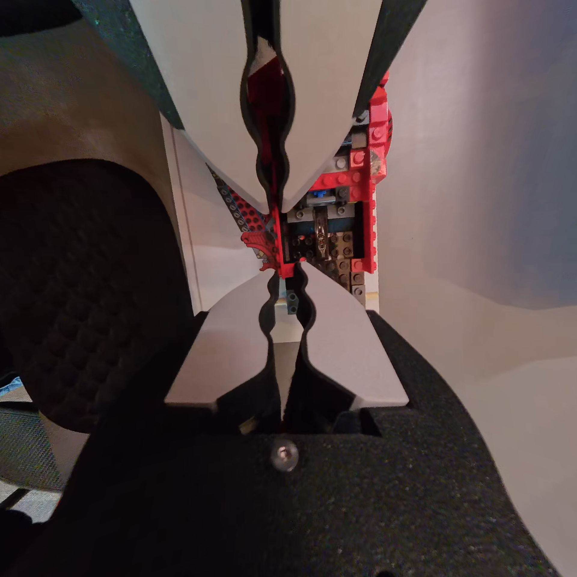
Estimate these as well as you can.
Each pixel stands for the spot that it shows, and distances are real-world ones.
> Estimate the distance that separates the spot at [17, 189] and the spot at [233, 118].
157 millimetres
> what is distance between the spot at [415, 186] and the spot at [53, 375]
269 millimetres
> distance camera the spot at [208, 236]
161 millimetres
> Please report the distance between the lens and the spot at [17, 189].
145 millimetres
